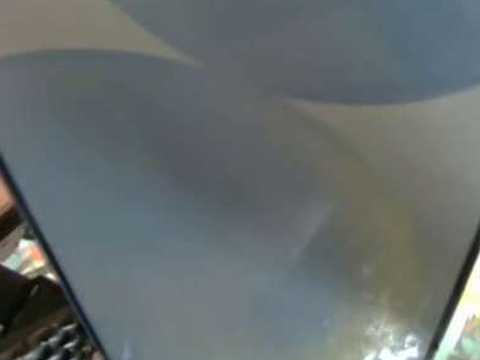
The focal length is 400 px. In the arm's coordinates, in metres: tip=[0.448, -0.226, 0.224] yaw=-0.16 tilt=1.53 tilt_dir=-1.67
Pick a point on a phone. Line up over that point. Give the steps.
Phone: at (260, 184)
Going straight down, the gripper lands at: (280, 327)
Offset right in the picture ≈ 0.033 m (measured parallel to the ground, though from here the point appears left of the landing spot)
Offset up in the picture ≈ 0.009 m
Picture right, in the arm's axes = (cos(yaw), sin(yaw)) = (cos(-0.16), sin(-0.16)) = (0.987, -0.159)
Picture up, in the arm's axes = (-sin(yaw), cos(yaw)) = (0.159, 0.987)
Move = offset right × picture right + offset up × picture up = 0.033 × (0.987, -0.159) + 0.009 × (0.159, 0.987) = (0.034, 0.004) m
Goal = tip + move = (0.448, -0.226) + (0.034, 0.004) = (0.482, -0.222) m
Length of the move = √(0.034² + 0.004²) = 0.034 m
Already lined up (within 0.02 m)? 0.034 ≥ 0.02, so no
